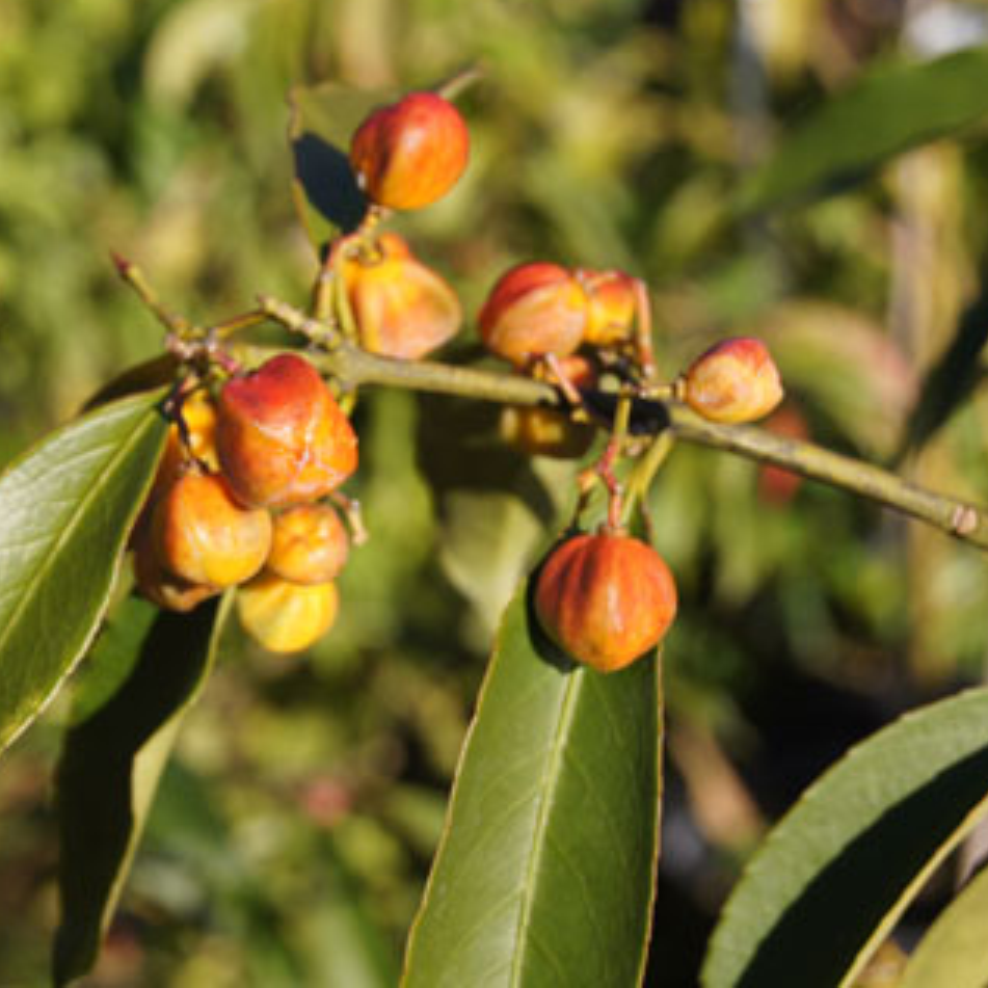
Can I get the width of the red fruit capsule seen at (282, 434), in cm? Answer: 1.1 centimeters.
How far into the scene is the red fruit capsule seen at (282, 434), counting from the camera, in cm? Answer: 16.0 centimeters.
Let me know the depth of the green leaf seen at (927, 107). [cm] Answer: 24.9 centimeters.
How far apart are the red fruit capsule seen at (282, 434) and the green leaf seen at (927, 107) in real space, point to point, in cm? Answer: 12.0 centimeters.
